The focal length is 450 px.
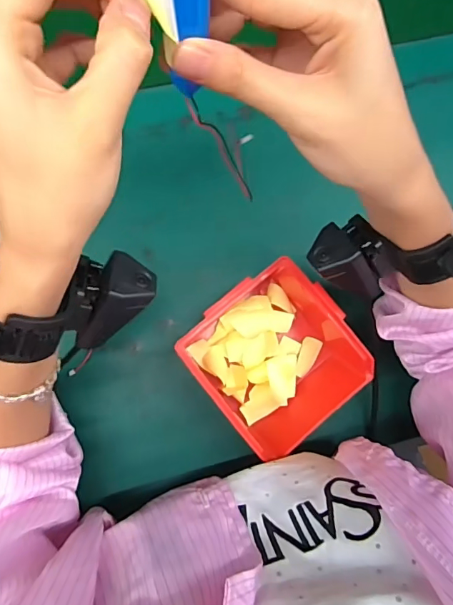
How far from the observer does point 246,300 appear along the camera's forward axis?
421mm

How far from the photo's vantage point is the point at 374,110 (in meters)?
0.193

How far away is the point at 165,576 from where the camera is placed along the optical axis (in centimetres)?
24.1

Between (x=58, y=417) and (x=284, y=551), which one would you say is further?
(x=58, y=417)

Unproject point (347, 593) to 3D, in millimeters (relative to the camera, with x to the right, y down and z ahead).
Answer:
(60, 144, 224)

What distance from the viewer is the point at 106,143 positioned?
0.585 ft

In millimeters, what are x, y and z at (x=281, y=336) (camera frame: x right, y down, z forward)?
(51, 32, 425)

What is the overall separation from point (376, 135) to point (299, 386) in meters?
0.271

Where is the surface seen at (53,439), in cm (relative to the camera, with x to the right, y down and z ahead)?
(-12.7, 10.1, 33.2)

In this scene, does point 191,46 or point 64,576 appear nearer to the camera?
point 191,46

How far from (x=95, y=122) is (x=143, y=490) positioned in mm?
327

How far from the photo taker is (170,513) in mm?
291

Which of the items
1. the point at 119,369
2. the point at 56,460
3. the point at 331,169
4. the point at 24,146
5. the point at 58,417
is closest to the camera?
the point at 24,146

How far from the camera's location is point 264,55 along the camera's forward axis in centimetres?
22.8

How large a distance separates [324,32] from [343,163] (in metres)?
0.054

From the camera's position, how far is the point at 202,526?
0.279 m

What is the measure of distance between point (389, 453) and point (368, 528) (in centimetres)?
6.1

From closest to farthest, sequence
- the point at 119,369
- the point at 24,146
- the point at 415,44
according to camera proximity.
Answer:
1. the point at 24,146
2. the point at 119,369
3. the point at 415,44

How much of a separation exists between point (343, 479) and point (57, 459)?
0.202m

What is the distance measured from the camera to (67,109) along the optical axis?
17.1 centimetres

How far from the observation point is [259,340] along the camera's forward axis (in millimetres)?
412

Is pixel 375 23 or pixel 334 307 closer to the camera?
pixel 375 23
